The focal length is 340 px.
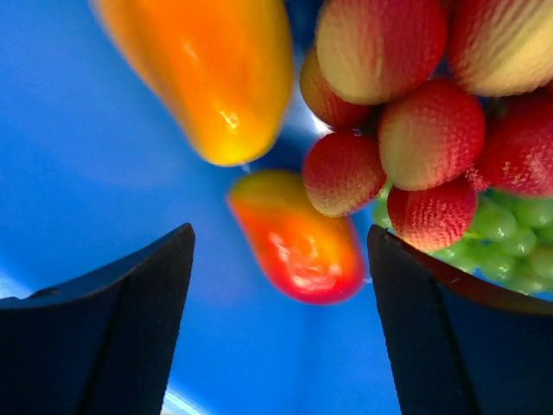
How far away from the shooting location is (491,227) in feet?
0.601

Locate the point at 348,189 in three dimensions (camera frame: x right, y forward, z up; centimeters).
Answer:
(2.9, 13.7, 0.9)

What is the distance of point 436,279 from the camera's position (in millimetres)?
86

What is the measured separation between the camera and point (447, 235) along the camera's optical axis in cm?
13.6

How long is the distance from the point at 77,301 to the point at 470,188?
0.456 ft

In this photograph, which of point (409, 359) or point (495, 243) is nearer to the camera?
point (409, 359)

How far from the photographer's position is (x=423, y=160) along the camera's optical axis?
0.373 ft

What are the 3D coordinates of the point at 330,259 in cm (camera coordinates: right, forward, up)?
(2.8, 17.8, -2.6)

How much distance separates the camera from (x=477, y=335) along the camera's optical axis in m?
0.065

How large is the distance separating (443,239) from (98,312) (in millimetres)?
128

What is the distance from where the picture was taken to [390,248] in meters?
0.122

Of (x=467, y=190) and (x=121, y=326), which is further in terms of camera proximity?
(x=467, y=190)

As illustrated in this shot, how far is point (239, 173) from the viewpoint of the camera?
18.7cm

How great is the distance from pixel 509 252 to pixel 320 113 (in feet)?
0.473

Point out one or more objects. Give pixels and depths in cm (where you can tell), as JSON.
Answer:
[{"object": "mango", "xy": [208, 68]}, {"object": "red pepper", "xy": [298, 243], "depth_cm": 17.4}]

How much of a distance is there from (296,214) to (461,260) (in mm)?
103

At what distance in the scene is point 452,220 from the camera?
13.2 centimetres
